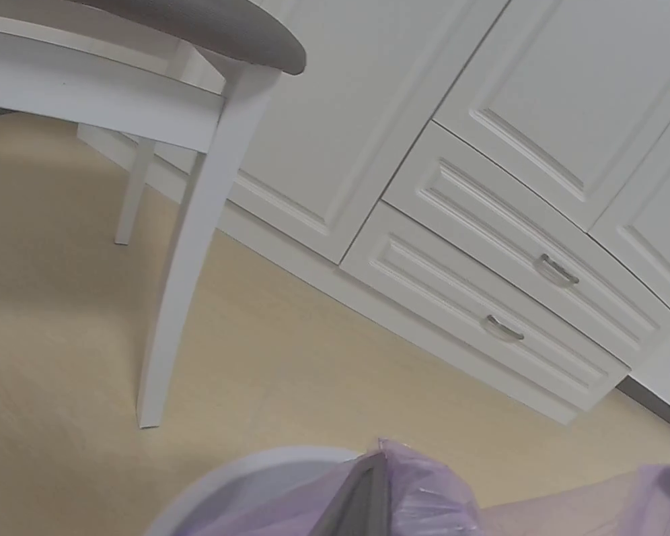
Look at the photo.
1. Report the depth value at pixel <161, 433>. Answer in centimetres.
around 39 cm
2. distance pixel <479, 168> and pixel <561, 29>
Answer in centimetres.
around 31 cm
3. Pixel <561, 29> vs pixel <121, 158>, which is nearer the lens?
pixel <561, 29>
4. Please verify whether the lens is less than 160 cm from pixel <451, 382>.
yes
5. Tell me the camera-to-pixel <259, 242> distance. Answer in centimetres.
around 81 cm
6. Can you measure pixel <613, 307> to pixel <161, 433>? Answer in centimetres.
around 89 cm
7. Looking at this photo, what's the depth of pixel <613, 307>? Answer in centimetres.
around 64 cm
